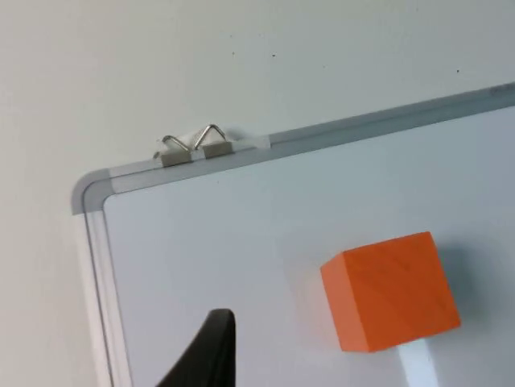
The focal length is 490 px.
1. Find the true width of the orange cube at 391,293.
It measures about 7.0 centimetres.
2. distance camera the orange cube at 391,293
It's about 25.2 centimetres away.
